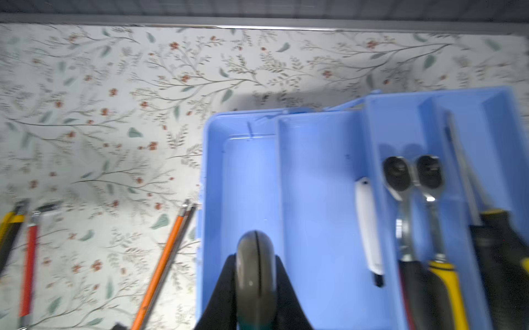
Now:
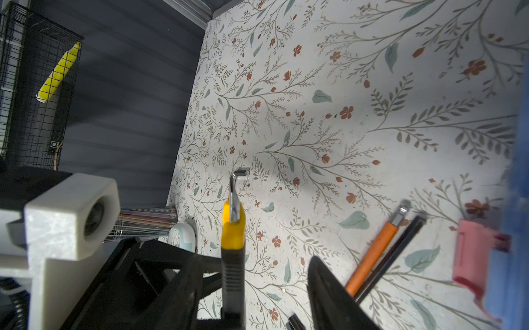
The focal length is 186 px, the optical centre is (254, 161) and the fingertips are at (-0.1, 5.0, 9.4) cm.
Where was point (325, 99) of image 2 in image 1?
[138, 135]
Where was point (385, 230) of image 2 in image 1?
[176, 221]
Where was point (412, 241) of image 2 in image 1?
[191, 222]
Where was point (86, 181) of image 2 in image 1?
out of view
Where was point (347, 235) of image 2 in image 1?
[157, 233]
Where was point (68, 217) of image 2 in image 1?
out of view
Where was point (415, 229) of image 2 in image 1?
[191, 215]
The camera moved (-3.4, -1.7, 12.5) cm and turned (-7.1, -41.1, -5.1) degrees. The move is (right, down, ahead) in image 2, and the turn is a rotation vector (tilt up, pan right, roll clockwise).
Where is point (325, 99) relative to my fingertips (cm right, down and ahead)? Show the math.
In image 1: (138, 135)
Lens distortion: small
With the camera's turn undone = (138, 135) rotated by (7.1, 41.1, 5.1) degrees = (286, 112)
Disparity in x = 286 - 325 = -39 px
Pixels from centre = 286 - 254 = 32 px
Depth = (focal length * move right - pixels from centre * move ahead) / disparity = (186 * (-3.4) - 32 * 12.5) / (-39) = (-632.4 - 400) / (-39) = -1032.4 / (-39) = 26.5 cm
Right of the camera: about 10.1 cm
Down from the camera: about -8.2 cm
From the fingertips = (right, down, depth) - fingertips = (10.1, -8.2, 26.5) - (-0.1, 5.0, 9.4) = (10.2, -13.2, 17.1) cm
Between the fingers? no
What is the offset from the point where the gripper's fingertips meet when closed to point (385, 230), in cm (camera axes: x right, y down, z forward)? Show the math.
In image 1: (176, 221)
Lens distortion: small
With the camera's turn undone = (176, 221) rotated by (7.1, 41.1, 5.1) degrees = (312, 193)
Disparity in x = 312 - 385 = -73 px
Pixels from centre = 312 - 254 = 58 px
Depth = (focal length * move right - pixels from centre * move ahead) / disparity = (186 * (-3.4) - 58 * 12.5) / (-73) = (-632.4 - 725) / (-73) = -1357.4 / (-73) = 18.6 cm
Right of the camera: about 13.1 cm
Down from the camera: about 6.6 cm
From the fingertips = (right, down, depth) - fingertips = (13.1, 6.6, 18.6) - (-0.1, 5.0, 9.4) = (13.2, 1.6, 9.2) cm
Between the fingers? no
